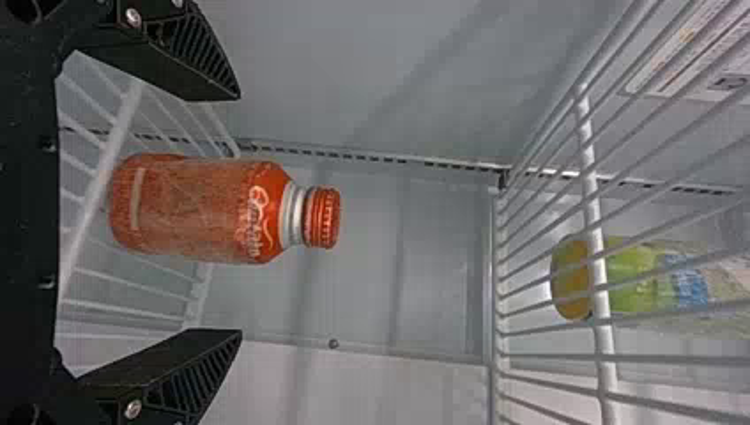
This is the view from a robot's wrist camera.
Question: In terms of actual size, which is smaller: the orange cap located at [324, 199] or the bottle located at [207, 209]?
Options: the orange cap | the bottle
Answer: the orange cap

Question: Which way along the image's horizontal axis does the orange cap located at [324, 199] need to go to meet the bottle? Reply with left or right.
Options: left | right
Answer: left

